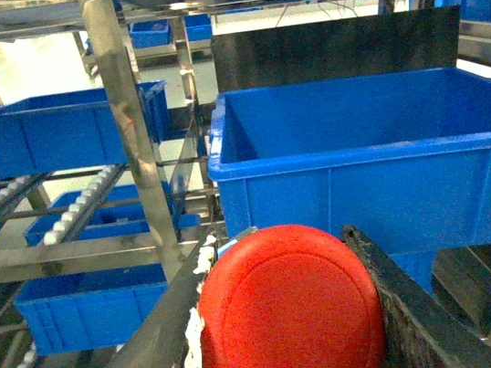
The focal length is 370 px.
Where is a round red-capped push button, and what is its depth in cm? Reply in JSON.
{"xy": [289, 297], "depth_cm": 6.8}
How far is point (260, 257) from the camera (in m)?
0.069
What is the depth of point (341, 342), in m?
0.068
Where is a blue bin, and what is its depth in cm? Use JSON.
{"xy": [415, 158], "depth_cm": 39.6}
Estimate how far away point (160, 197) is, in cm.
50.2
